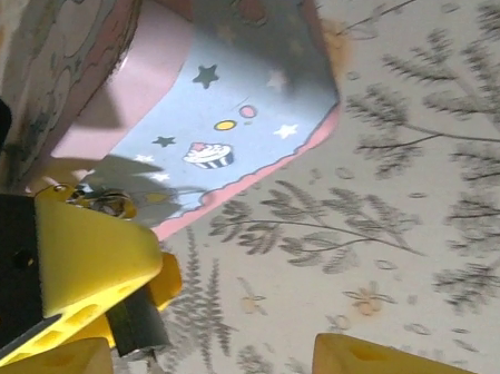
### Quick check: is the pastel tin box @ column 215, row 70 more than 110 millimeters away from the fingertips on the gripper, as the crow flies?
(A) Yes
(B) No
(B)

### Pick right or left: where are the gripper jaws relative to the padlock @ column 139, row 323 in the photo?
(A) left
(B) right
(B)

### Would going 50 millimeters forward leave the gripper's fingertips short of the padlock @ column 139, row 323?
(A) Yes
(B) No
(B)

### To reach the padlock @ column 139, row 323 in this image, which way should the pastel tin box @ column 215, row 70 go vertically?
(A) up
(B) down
(B)

